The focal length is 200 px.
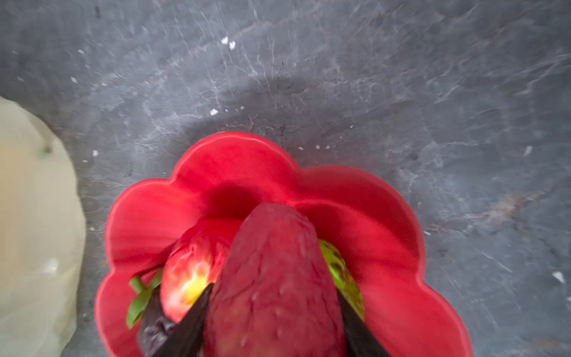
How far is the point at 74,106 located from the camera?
0.669 feet

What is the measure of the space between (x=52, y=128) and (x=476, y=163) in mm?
389

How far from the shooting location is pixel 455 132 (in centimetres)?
14.1

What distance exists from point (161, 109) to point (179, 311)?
0.156 meters

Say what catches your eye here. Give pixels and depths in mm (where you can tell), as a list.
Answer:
- dark red fruit (271,271)
- green bumpy fruit (341,271)
- red plate (386,216): 117 mm
- tabletop (401,77): 143 mm
- apple (191,268): 119 mm

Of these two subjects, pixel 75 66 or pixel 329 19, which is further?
pixel 75 66

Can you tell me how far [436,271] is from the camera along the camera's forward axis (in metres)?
0.155

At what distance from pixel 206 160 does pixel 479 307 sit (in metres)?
0.227

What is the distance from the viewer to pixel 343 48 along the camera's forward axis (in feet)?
0.486

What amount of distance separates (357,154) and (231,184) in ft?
0.329

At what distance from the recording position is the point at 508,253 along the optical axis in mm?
143

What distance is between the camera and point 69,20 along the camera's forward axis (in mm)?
192

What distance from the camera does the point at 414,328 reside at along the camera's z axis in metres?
0.128

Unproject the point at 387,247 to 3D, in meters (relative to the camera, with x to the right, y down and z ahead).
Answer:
(0.071, 0.040, 0.124)

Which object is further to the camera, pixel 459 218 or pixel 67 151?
pixel 67 151

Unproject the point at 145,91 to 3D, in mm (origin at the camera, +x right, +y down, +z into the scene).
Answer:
(-118, -76, 185)

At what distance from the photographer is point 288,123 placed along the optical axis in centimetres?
16.3

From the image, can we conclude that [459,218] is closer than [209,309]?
No
